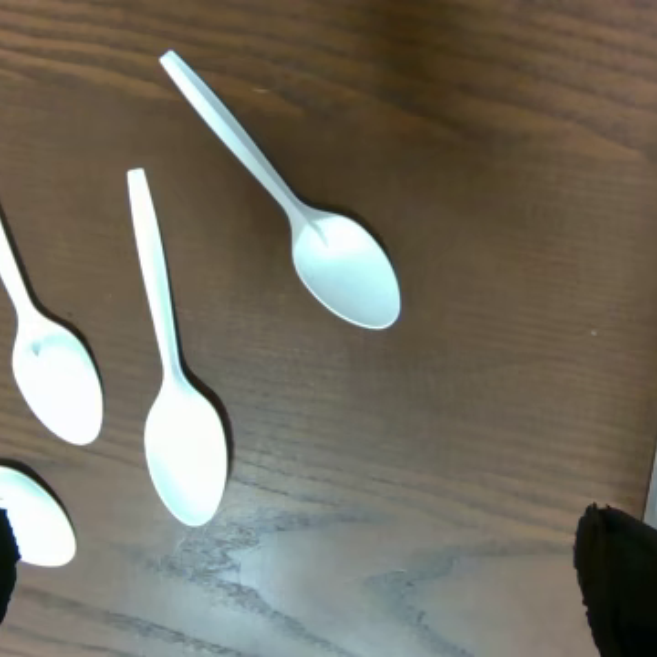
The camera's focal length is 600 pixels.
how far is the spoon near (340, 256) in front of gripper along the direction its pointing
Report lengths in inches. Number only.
7

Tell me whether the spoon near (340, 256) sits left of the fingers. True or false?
False.

